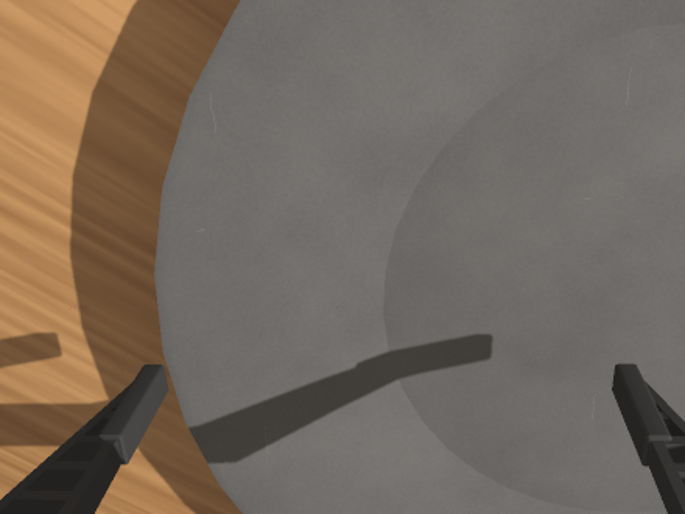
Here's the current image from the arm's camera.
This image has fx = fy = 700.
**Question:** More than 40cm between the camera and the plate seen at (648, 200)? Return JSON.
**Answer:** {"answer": false}

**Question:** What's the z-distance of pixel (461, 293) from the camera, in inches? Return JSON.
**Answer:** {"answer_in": 7.3}

